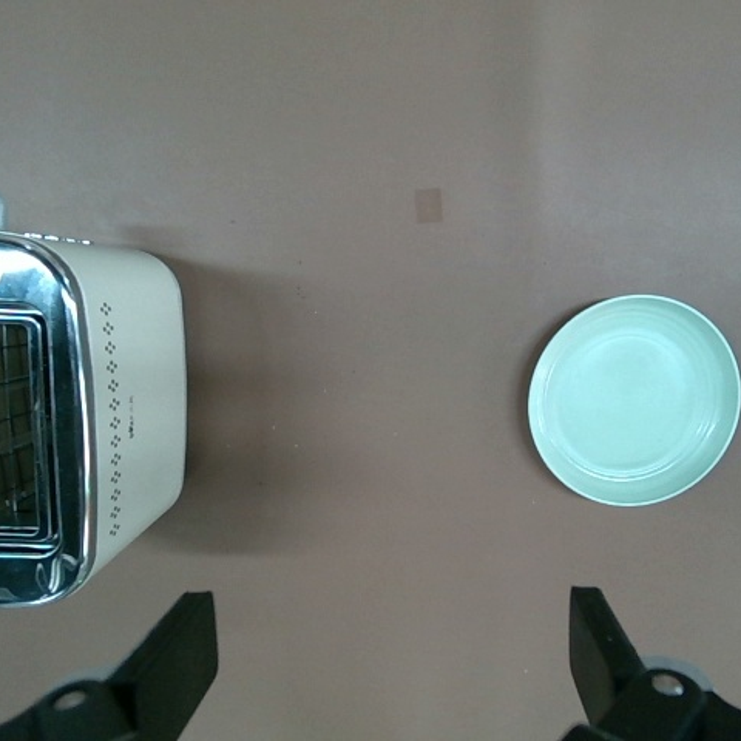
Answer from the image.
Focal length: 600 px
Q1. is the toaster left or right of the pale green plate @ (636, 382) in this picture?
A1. left

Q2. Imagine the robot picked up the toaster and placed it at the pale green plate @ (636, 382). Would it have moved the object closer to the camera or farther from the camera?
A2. farther

